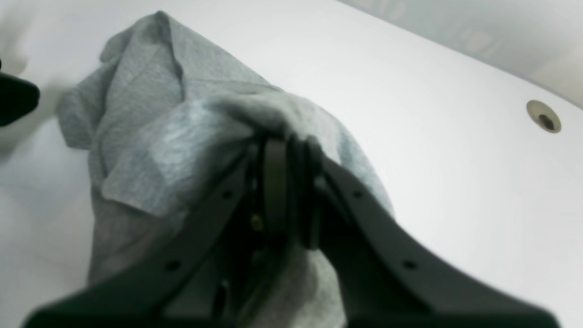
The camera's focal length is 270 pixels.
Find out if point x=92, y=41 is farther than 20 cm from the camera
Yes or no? yes
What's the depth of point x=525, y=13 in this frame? Somewhere near 45.8 cm.
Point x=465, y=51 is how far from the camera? 52.3 cm or so.
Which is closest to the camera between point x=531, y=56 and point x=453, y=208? Closer: point x=453, y=208
